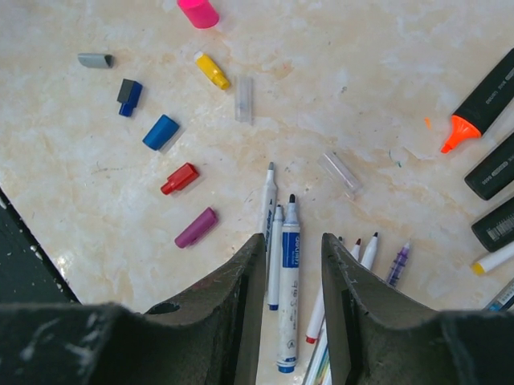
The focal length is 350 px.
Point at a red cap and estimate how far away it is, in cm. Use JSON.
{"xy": [185, 174], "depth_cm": 29.8}
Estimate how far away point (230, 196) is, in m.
0.301
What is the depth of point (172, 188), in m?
0.301
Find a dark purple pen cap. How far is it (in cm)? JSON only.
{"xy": [204, 222], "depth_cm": 29.2}
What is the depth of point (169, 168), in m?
0.313
